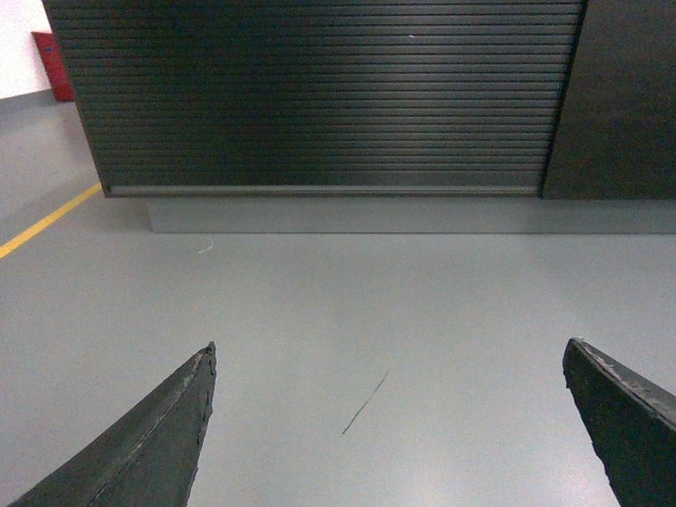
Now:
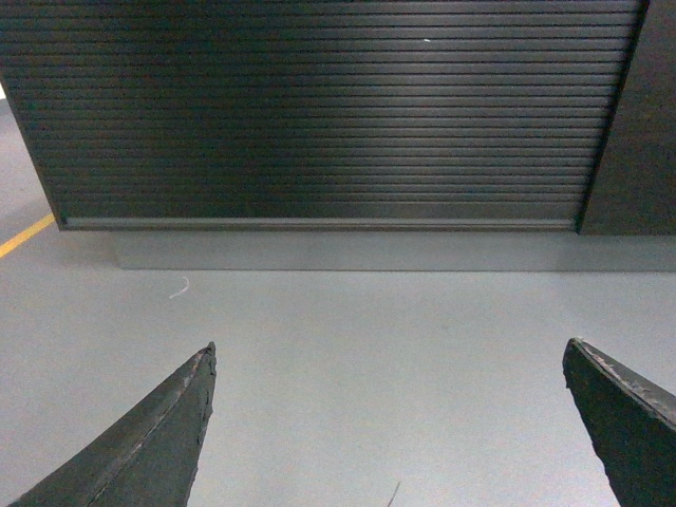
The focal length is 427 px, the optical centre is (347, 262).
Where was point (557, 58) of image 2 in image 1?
[517, 50]
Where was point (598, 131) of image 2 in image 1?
[553, 111]
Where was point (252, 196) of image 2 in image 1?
[266, 167]
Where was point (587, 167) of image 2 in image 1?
[546, 141]
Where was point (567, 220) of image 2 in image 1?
[532, 186]
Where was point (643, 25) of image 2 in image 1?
[583, 24]
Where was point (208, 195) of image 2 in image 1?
[229, 166]
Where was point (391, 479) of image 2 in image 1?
[381, 374]
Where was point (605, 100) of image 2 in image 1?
[557, 85]
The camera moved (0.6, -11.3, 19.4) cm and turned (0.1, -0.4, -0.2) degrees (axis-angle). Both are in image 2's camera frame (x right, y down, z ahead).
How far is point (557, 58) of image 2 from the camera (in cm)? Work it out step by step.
Match in image 1: (517, 50)
Lens distortion: small
Corrected for the turn = (517, 50) rotated by (-0.1, 0.4, 0.2) degrees = (521, 51)
Shift in x = 521 - 557 = -36 px
Pixels from centre = 521 - 347 = 174 px
Depth = (focal length * move right - pixels from centre * move ahead) / shift = (427 * 0.6 - 174 * 19.4) / (-36) = (256.2 - 3375.6) / (-36) = -3119.4 / (-36) = 86.7 cm
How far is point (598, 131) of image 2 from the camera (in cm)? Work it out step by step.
Match in image 1: (553, 111)
Lens distortion: small
Corrected for the turn = (553, 111) rotated by (-0.1, 0.4, 0.2) degrees = (557, 112)
Shift in x = 557 - 598 = -41 px
Pixels from centre = 557 - 347 = 210 px
Depth = (focal length * move right - pixels from centre * move ahead) / shift = (427 * 0.6 - 210 * 19.4) / (-41) = (256.2 - 4074) / (-41) = -3817.8 / (-41) = 93.1 cm
